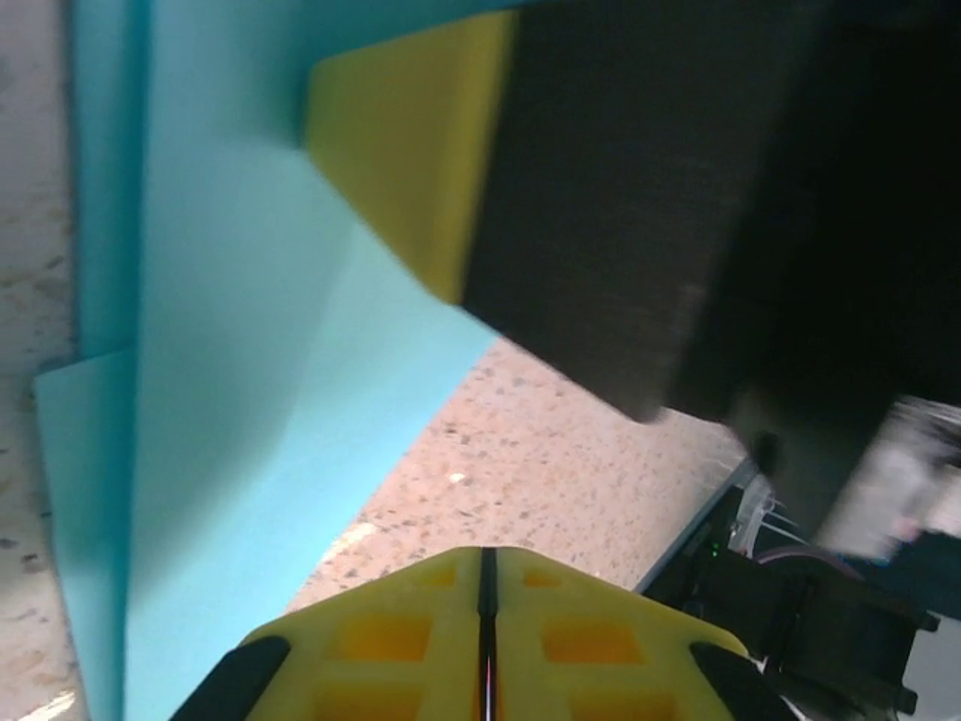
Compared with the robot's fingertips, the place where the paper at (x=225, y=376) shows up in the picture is higher.
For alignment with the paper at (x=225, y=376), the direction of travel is left.
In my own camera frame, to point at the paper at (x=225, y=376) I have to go up.
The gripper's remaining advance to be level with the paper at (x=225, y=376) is 17 millimetres.
